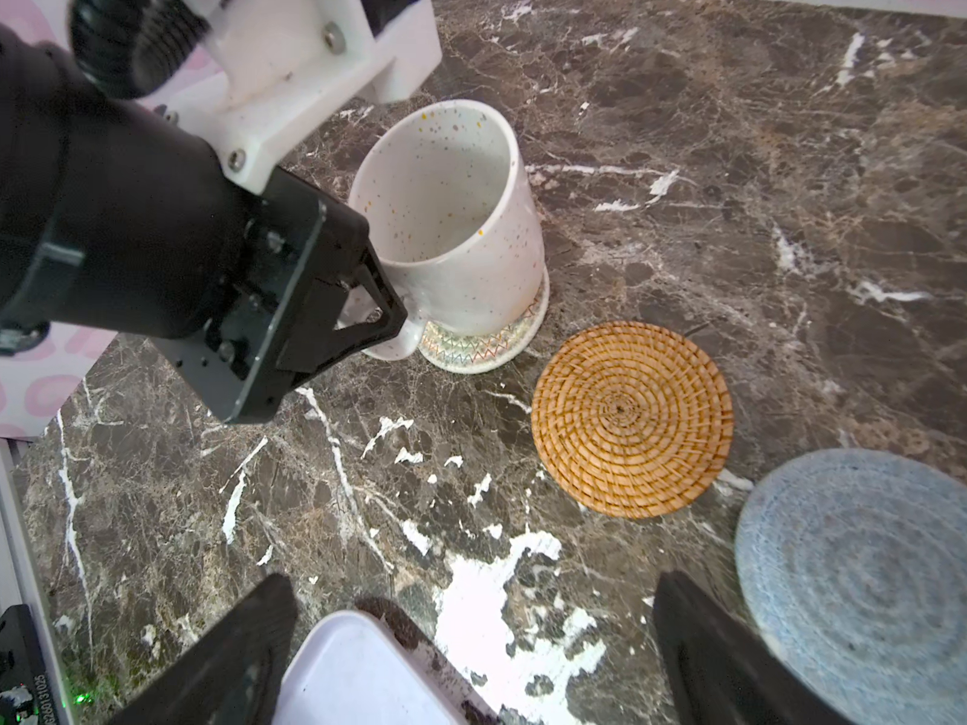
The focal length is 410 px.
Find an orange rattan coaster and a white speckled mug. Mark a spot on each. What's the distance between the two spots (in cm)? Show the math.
Orange rattan coaster: pixel (633, 401), depth: about 23.3 cm
White speckled mug: pixel (440, 192), depth: about 25.2 cm
Gap in the image plane: about 16.4 cm
Depth gap = 25.2 - 23.3 = 1.9 cm
Total distance = sqrt(gap in the image plane^2 + depth gap^2) = sqrt(16.4^2 + 1.9^2) = 16.5 cm
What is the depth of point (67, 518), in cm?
38.5
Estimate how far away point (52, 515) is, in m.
0.40
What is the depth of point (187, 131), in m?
0.12
